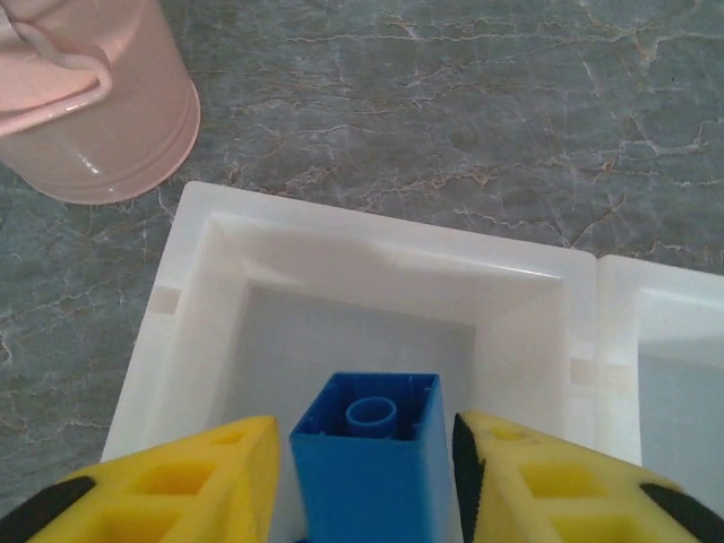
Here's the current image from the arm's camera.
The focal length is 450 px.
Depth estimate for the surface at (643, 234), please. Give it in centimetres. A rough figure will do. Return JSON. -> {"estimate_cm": 22}
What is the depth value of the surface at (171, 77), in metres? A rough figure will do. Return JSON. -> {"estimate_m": 0.18}
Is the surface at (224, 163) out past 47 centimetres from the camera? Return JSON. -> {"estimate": false}
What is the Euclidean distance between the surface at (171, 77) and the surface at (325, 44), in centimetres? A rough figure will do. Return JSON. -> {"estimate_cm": 9}
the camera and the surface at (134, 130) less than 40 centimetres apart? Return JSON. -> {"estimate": true}
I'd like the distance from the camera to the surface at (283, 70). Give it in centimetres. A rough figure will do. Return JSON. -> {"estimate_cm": 23}
